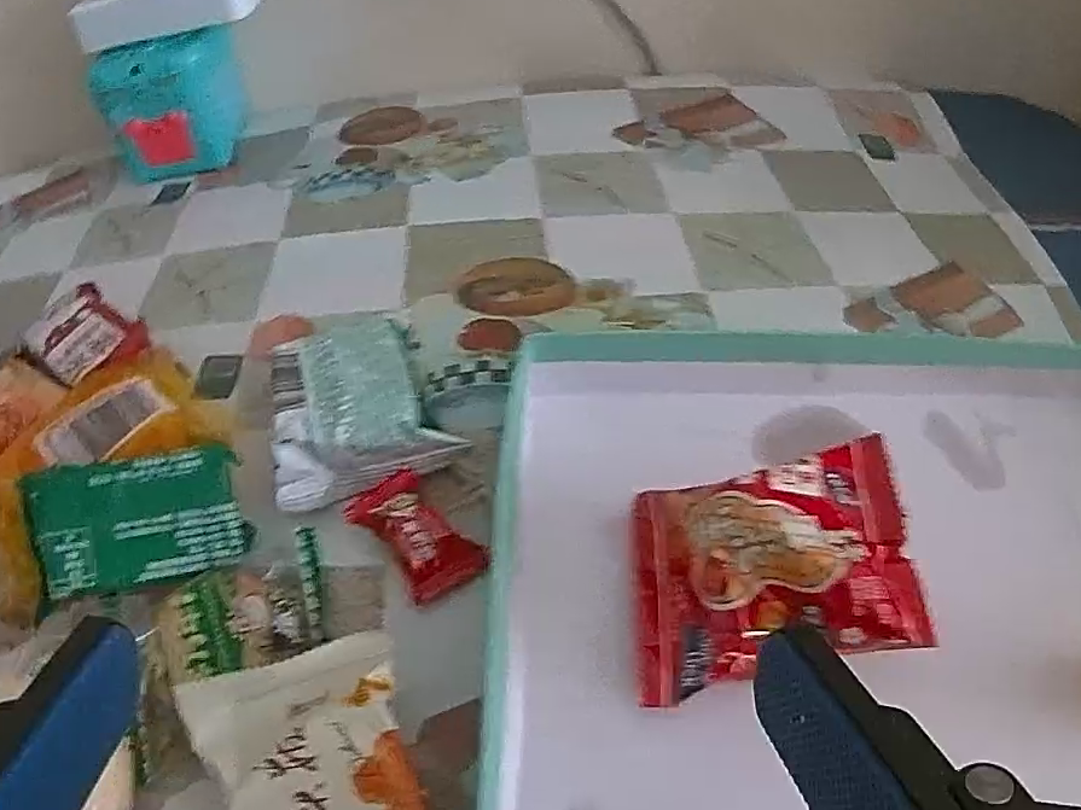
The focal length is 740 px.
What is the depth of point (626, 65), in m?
0.45
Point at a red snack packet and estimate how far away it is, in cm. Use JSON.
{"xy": [778, 569], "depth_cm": 18.4}
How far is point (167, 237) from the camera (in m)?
0.39
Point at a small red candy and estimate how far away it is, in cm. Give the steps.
Position in the image: (416, 532)
Edge pixels: (374, 486), (458, 587)
Size in the image = sqrt((458 - 374)^2 + (587 - 486)^2) = 131 px
Actual size ≈ 4.3 cm
Distance from the camera = focal length * actual size / size in the image = 740 * 4.3 / 131 = 24.3 cm
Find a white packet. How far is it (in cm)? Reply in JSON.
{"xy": [331, 786], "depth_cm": 17.4}
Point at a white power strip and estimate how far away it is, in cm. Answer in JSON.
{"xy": [164, 4], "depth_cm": 34.9}
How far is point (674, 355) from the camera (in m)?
0.26
